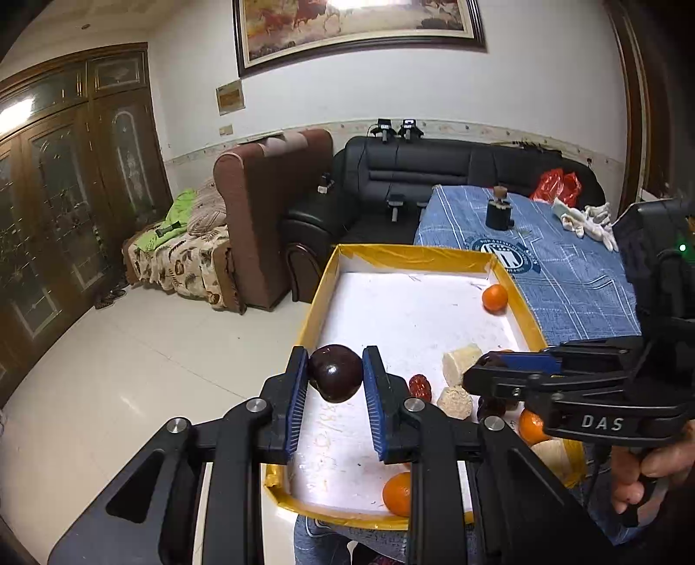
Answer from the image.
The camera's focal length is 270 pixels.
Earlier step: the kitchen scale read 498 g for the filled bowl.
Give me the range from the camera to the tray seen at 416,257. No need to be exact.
36 centimetres
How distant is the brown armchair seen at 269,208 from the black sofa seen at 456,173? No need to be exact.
109 centimetres
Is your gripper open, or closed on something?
Closed
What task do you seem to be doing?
I seem to be picking up or sorting food items at a tray.
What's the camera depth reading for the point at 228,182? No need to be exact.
112 centimetres
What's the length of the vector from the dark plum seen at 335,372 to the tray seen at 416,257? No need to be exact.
28 centimetres
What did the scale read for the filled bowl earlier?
498 g
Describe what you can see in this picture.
A gripper holds a dark, shiny round object over a yellow-edged white tray of fruit and other pieces, with a second gripper on the right and a black sofa and a table with a blue cloth behind.
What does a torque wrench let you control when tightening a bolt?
How much torque is applied
